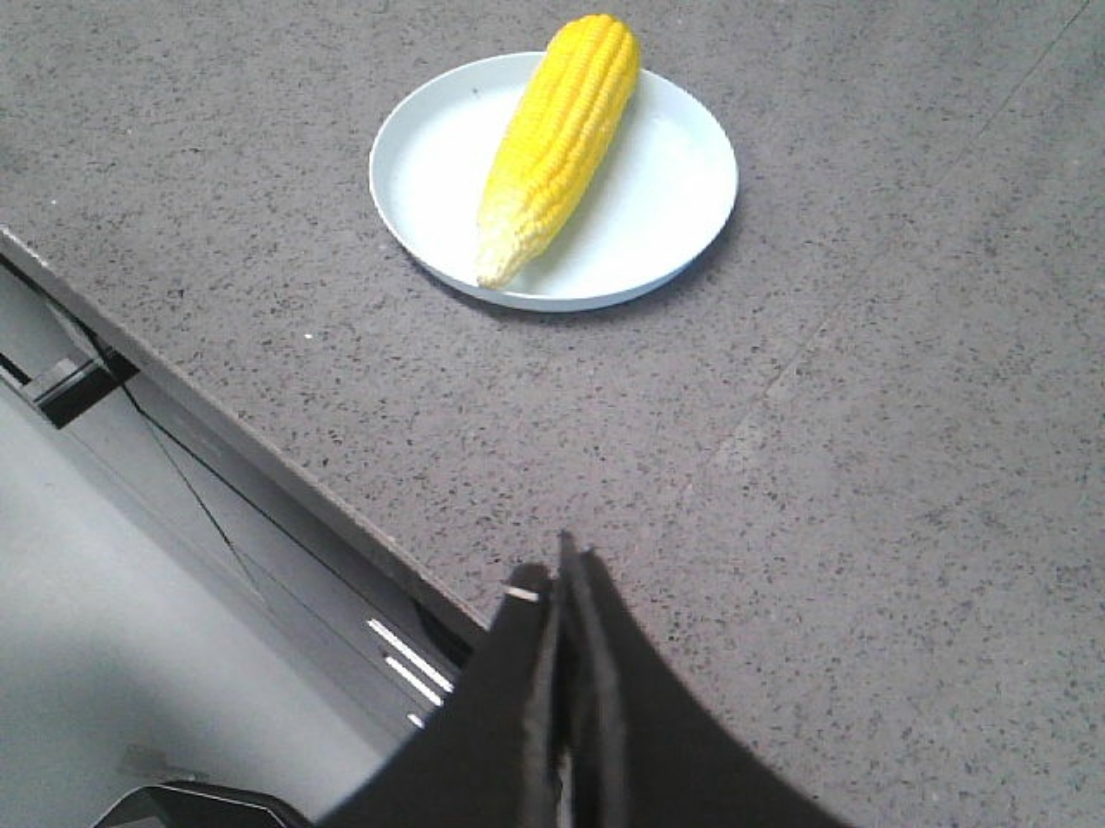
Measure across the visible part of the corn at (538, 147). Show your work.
Actual span ~ 4.5 cm
Edge pixels: (507, 133), (593, 172)
Span in the image = sqrt((593 - 507)**2 + (172 - 133)**2) = 94 px
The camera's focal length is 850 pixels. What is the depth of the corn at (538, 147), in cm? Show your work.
Distance = focal length * actual span / span in the image = 850 * 4.5 / 94 = 40.7 cm
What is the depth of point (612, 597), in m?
0.10
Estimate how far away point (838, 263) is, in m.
0.42
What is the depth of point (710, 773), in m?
0.07
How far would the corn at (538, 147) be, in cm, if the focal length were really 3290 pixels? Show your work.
Distance = focal length * actual span / span in the image = 3290 * 4.5 / 94 = 157.5 cm
